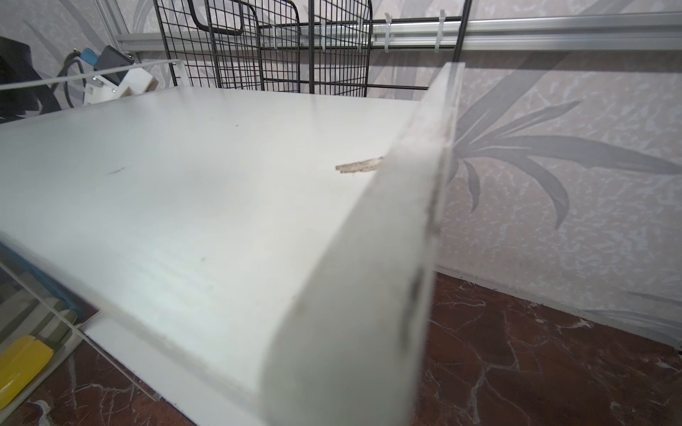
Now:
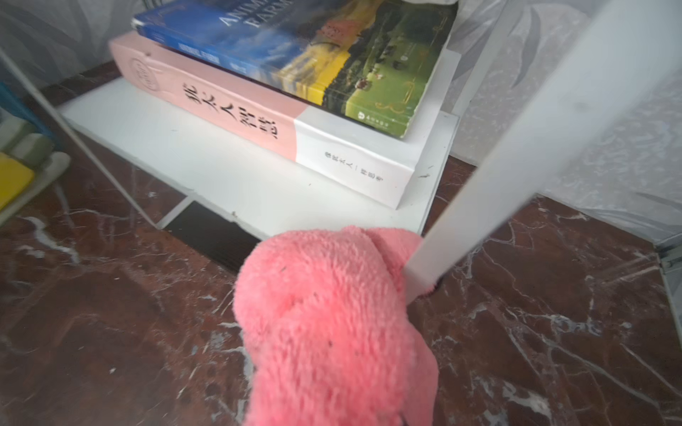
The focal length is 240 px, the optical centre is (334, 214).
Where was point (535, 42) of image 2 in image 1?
[477, 181]
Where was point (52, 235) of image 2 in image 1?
[54, 421]
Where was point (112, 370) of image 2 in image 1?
out of view
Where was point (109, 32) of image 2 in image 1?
hidden
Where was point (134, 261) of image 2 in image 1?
out of view
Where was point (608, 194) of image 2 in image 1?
[602, 295]
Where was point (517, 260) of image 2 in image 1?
[526, 391]
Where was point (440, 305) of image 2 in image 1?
out of view
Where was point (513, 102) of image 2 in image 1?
[477, 222]
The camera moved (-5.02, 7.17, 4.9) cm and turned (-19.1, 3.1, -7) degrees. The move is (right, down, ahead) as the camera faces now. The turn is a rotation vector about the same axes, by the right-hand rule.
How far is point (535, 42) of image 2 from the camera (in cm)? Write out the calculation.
Match in image 1: (477, 181)
Lens distortion: small, but non-square pixels can throw off triangulation
Estimated depth ≈ 34.6 cm
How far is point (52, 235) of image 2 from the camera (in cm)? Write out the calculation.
Match in image 1: (54, 421)
Lens distortion: small, but non-square pixels can throw off triangulation
Estimated depth ≈ 31.8 cm
